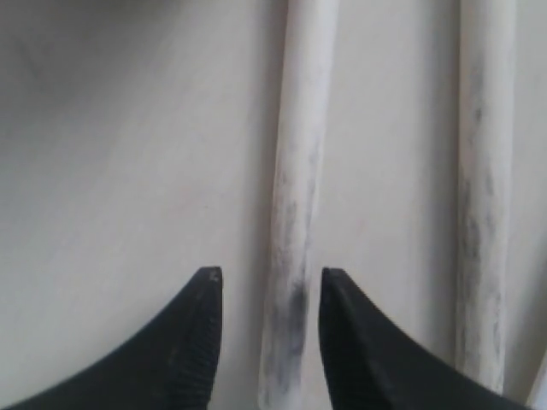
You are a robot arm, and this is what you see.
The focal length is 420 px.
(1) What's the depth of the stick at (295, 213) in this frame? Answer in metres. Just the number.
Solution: 0.137
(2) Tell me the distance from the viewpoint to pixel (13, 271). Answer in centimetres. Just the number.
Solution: 13.6
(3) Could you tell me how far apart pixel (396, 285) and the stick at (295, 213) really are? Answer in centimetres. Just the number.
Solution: 4.5
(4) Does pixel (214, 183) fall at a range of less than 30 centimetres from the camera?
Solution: Yes
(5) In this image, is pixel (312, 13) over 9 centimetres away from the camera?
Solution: Yes
